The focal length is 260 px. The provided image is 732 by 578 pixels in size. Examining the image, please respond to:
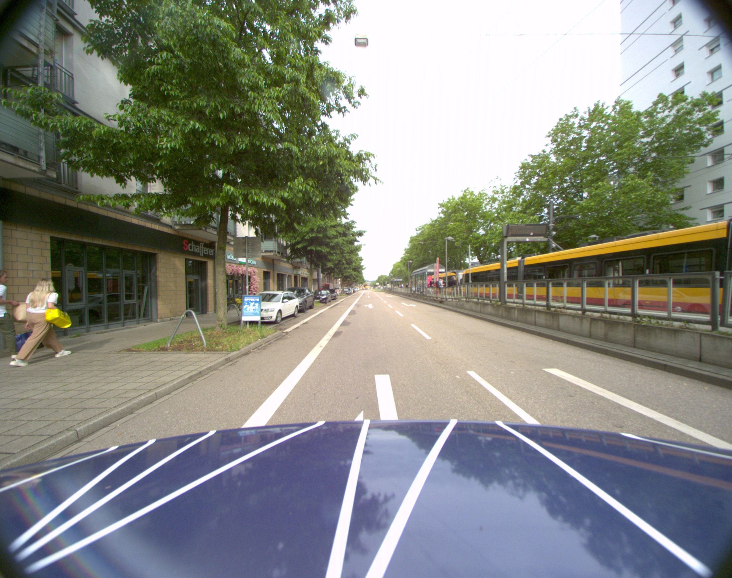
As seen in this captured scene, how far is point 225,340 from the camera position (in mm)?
7567

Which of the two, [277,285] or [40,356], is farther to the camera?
[277,285]

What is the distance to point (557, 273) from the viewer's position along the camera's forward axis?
18268 millimetres

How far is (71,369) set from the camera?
5239mm

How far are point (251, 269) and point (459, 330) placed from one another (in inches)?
640

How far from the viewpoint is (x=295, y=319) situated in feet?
47.3

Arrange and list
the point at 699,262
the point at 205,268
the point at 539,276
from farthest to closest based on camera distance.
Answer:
1. the point at 539,276
2. the point at 205,268
3. the point at 699,262

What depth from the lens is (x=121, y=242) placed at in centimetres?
925

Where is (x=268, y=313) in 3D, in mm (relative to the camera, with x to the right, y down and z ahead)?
(-4311, 964, 11256)

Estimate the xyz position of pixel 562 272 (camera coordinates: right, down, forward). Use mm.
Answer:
(13665, -1377, 18044)

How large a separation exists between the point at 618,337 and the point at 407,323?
23.0ft

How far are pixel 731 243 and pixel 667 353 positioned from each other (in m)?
7.44

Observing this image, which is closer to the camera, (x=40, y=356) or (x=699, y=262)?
(x=40, y=356)

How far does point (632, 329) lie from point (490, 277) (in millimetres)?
19944

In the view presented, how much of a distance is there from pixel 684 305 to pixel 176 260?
67.1 feet

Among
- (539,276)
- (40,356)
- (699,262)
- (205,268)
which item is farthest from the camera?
(539,276)

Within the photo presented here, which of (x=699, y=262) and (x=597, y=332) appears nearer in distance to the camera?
(x=597, y=332)

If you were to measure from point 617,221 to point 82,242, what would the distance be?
131 feet

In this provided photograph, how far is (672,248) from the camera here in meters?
9.43

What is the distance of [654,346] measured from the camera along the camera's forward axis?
4.69 meters

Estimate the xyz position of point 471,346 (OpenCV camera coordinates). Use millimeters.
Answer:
(2807, 1480, 6930)

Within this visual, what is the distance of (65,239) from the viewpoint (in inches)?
301

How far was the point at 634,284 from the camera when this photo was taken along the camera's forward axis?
5.13m
